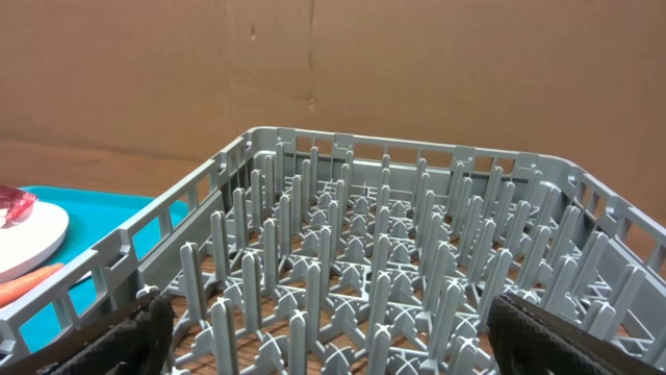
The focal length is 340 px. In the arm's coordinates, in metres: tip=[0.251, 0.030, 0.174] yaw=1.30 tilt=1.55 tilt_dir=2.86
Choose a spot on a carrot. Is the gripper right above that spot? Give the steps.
Carrot: at (15, 288)
Spot straight below the gripper: below the image
Offset right in the image ≈ -0.285 m
Offset up in the image ≈ 0.169 m
Image right, in the arm's axes = (cos(yaw), sin(yaw)) = (cos(1.30), sin(1.30)) = (0.267, 0.964)
Image up, in the arm's axes = (-sin(yaw), cos(yaw)) = (-0.964, 0.267)
Move = offset right * image right + offset up * image up = -0.285 * (0.267, 0.964) + 0.169 * (-0.964, 0.267) = (-0.239, -0.230) m
New position = tip + move = (0.251, 0.030) + (-0.239, -0.230) = (0.012, -0.200) m
Length of the move = sqrt((-0.239)^2 + (-0.230)^2) = 0.332 m
Lined up (within 0.02 m)? 0.332 >= 0.02, so no
